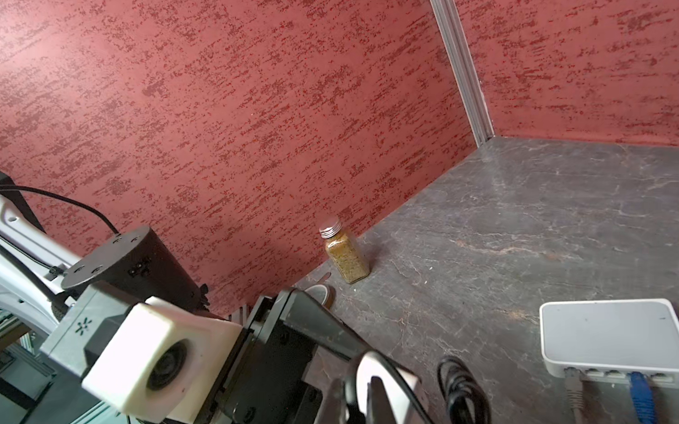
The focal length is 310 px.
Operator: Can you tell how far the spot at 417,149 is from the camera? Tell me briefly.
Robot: 30.6 inches from the camera.
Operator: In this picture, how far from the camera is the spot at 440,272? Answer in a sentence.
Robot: It's roughly 18.9 inches from the lens.
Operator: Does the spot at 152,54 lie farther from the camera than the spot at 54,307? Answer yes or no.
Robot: Yes.
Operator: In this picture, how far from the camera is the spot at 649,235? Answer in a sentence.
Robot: The depth is 13.6 inches.
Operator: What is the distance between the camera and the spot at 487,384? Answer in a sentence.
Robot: The camera is 12.3 inches from the spot at 487,384.
